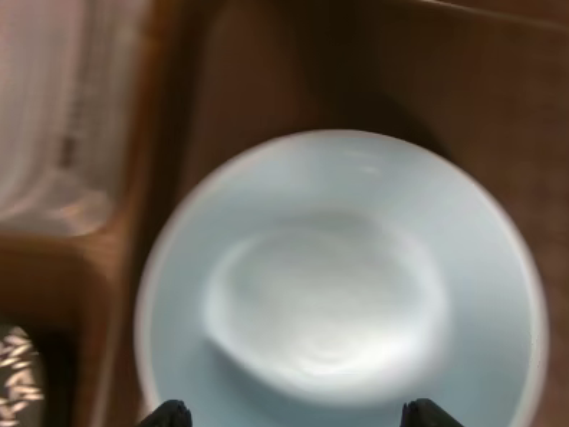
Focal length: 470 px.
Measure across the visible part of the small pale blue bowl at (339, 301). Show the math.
Actual size ≈ 12.3 cm
Edges: (137, 324), (546, 324)
Size in the image = 546 - 137 = 409 px
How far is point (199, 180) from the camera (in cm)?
18.6
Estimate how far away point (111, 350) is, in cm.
18.0
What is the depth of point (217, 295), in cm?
18.1
